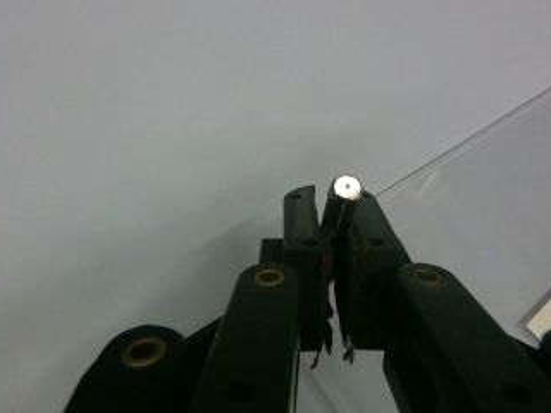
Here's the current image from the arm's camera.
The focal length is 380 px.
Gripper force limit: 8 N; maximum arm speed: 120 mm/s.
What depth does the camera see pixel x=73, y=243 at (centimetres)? 13.8
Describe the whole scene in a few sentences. A dark two-fingered gripper reaches in from the bottom of the view, with brass-coloured rings at its joints and torn black material on the inner sides of its fingers. Between the fingertips is a small dark cylindrical object with a shiny, bright end. The background is a plain pale grey surface, with a clear-looking sheet or panel on the right and a small pale object at the right edge.
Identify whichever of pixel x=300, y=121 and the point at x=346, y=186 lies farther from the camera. pixel x=300, y=121
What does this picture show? It shows a black robotic gripper with a small, shiny-ended cylindrical piece between its fingertips, over a pale surface.
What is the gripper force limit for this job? The gripper force limit is 8 N.
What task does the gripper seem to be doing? It seems to be picking up or holding a small cylindrical part.
